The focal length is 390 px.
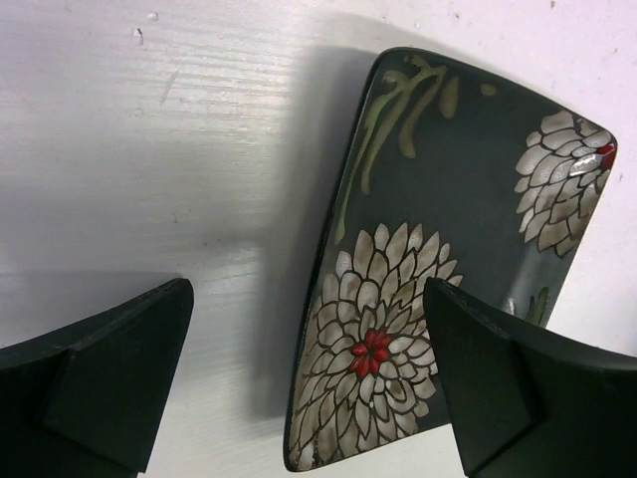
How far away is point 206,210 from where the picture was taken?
0.464 ft

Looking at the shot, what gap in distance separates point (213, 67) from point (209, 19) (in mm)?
14

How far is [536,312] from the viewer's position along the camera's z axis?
9.79 inches

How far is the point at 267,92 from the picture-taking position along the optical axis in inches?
5.41

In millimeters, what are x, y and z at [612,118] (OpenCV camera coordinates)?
(195, -84, 257)

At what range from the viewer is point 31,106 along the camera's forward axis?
4.19 inches

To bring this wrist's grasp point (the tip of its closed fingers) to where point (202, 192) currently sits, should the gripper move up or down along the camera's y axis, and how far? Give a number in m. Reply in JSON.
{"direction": "up", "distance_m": 0.035}

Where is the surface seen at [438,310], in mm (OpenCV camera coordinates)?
(40, 23, 133)

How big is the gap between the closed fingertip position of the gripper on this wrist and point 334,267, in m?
0.019

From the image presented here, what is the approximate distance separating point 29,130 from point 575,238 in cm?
27.1

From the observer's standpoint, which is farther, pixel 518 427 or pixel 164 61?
pixel 164 61

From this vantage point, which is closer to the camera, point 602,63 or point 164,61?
point 164,61

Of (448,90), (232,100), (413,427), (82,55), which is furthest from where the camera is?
(413,427)

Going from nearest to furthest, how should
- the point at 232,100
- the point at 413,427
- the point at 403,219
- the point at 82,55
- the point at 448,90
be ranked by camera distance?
the point at 82,55, the point at 232,100, the point at 448,90, the point at 403,219, the point at 413,427

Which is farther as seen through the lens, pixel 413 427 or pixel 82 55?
pixel 413 427

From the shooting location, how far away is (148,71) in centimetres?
11.7

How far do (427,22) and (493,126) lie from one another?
5.5 cm

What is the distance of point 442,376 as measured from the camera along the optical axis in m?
0.130

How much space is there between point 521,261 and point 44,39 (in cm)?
24.8

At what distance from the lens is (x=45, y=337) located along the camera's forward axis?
0.089 m

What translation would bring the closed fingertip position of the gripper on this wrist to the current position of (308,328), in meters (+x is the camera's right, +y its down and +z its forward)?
(0.000, 0.019, 0.014)

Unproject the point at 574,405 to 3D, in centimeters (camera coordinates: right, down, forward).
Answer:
(4.1, 2.6, 6.3)

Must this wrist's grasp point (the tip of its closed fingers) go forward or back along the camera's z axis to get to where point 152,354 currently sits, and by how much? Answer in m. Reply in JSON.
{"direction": "back", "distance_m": 0.033}

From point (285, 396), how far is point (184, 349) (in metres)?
0.062

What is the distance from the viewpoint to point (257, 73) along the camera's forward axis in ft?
0.438

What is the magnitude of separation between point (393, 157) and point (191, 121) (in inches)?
3.04

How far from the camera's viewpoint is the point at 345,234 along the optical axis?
160 millimetres
